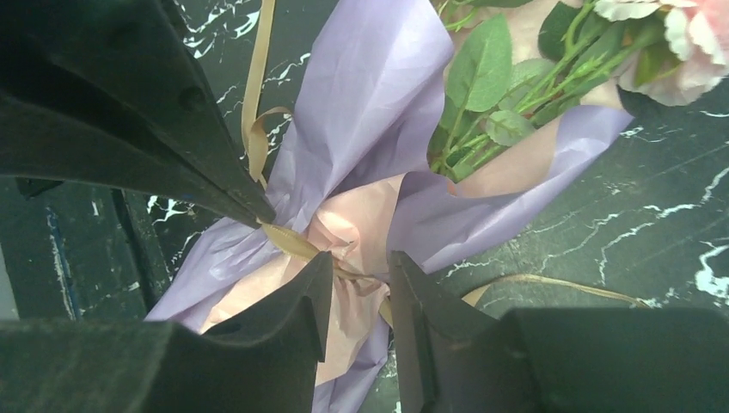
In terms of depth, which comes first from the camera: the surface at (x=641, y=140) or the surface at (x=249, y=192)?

The surface at (x=249, y=192).

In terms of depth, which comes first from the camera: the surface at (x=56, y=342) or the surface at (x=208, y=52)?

The surface at (x=56, y=342).

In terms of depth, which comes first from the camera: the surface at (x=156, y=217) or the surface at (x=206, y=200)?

The surface at (x=206, y=200).

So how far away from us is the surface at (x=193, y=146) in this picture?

12.0 centimetres.

